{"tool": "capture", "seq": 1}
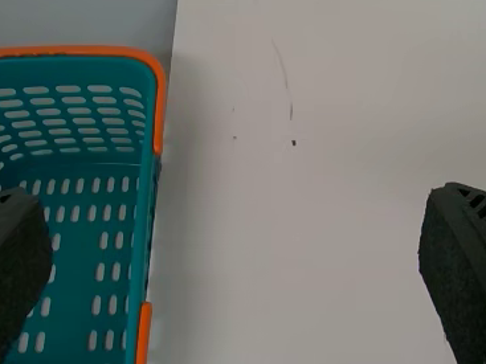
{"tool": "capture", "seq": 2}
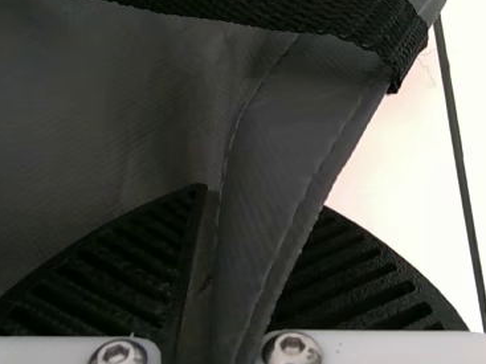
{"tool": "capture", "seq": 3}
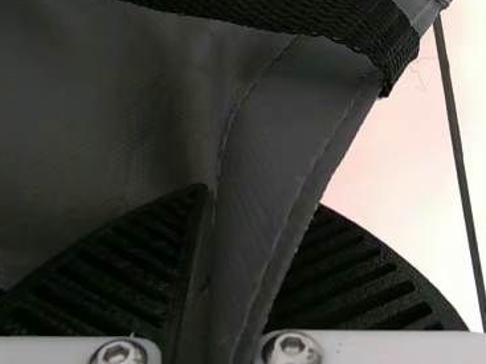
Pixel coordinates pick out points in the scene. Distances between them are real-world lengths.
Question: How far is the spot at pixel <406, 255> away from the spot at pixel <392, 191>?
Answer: 63 millimetres

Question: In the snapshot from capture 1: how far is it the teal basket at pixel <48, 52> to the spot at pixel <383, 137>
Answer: 357 millimetres

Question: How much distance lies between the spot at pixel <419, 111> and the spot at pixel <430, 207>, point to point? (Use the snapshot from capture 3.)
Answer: 99 millimetres

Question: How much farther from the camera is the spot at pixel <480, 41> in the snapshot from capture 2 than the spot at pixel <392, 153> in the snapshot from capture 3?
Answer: 108 millimetres

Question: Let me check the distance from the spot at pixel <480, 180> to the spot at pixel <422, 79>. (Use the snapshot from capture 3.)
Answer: 143 millimetres

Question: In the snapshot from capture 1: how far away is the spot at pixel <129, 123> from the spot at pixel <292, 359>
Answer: 335 millimetres

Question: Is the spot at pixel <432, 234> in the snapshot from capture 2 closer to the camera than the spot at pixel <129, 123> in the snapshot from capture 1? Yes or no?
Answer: Yes

